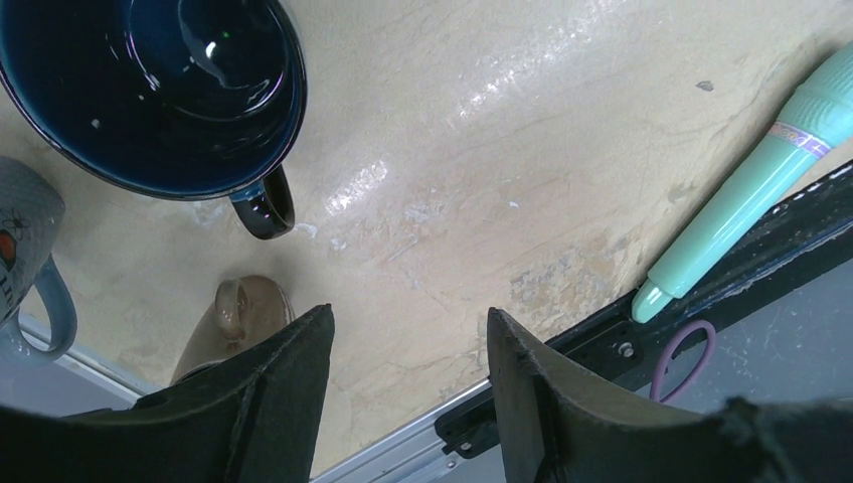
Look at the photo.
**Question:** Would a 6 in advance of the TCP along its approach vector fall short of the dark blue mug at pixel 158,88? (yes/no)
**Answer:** No.

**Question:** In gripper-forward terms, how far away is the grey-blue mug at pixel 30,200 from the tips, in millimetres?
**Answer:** To be level with the grey-blue mug at pixel 30,200, the gripper must still advance 70 mm.

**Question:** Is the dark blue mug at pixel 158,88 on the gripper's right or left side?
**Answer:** Relative to the gripper, the dark blue mug at pixel 158,88 is on the left.

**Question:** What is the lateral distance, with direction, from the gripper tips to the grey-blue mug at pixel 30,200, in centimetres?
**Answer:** Measured sideways from the fingers, the position of the grey-blue mug at pixel 30,200 is 18.1 cm to the left.

